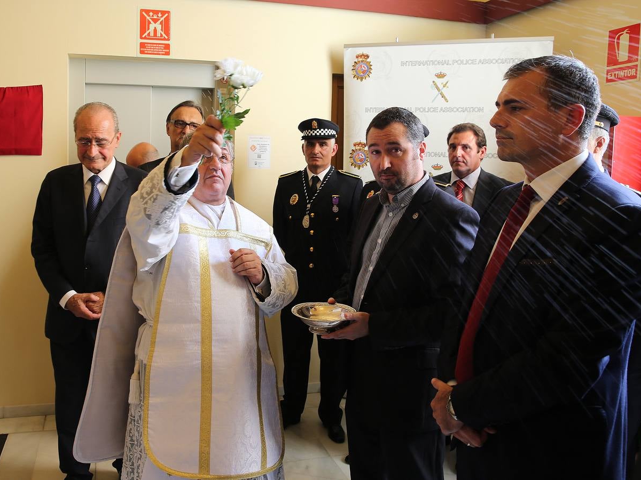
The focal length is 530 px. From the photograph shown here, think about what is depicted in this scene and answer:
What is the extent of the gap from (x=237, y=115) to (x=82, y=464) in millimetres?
2176

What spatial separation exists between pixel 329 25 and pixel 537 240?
3196 millimetres

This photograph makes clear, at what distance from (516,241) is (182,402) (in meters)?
1.19

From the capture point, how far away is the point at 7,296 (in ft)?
11.6

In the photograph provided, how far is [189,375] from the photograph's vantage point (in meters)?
1.79

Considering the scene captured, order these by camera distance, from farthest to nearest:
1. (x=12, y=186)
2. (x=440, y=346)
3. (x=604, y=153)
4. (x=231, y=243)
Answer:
(x=12, y=186) > (x=604, y=153) > (x=231, y=243) > (x=440, y=346)

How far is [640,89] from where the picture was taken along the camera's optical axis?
3034 millimetres

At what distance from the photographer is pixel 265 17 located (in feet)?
12.6

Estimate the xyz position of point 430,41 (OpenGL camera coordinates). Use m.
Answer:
(0.79, 1.44, -3.85)

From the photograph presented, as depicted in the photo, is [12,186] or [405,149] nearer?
[405,149]

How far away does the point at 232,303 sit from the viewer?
73.7 inches

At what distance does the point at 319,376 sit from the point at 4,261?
2.36 m

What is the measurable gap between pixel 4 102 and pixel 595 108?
3496 millimetres

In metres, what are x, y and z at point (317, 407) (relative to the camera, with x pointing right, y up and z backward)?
(-0.02, -1.22, -3.88)

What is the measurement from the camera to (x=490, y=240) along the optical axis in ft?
4.91

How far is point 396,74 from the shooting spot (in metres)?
3.88

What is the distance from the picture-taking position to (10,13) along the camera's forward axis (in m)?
3.41

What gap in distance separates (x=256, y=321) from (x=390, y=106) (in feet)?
7.99

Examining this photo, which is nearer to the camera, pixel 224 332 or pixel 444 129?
pixel 224 332

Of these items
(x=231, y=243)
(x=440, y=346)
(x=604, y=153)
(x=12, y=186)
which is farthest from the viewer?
(x=12, y=186)

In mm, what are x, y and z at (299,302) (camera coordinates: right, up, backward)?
(-137, -418, -3548)

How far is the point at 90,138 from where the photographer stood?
8.56 feet
